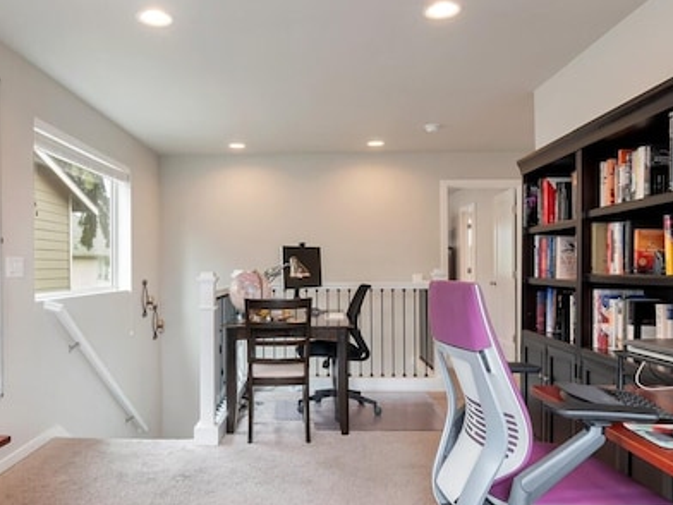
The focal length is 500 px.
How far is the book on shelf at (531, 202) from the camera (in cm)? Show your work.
Opposite edges: (531, 182), (530, 226)
Actual span: about 27.3 cm
Apparent span = sqrt((531 - 530)^2 + (226 - 182)^2) = 44 px
Distance from the camera = focal length * actual span / apparent span = 500 * 27.3 / 44 = 310.2 cm
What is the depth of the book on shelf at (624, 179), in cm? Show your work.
Opposite edges: (624, 149), (624, 202)
Actual span: about 23.4 cm
Apparent span = 202 - 149 = 53 px
Distance from the camera = focal length * actual span / apparent span = 500 * 23.4 / 53 = 220.8 cm
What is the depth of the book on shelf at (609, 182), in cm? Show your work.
Opposite edges: (608, 158), (607, 206)
Actual span: about 22.2 cm
Apparent span = sqrt((608 - 607)^2 + (206 - 158)^2) = 48 px
Distance from the camera = focal length * actual span / apparent span = 500 * 22.2 / 48 = 231.2 cm
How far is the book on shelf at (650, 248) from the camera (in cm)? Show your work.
Opposite edges: (648, 228), (648, 274)
Actual span: about 19.2 cm
Apparent span = 274 - 228 = 46 px
Distance from the camera = focal length * actual span / apparent span = 500 * 19.2 / 46 = 208.7 cm
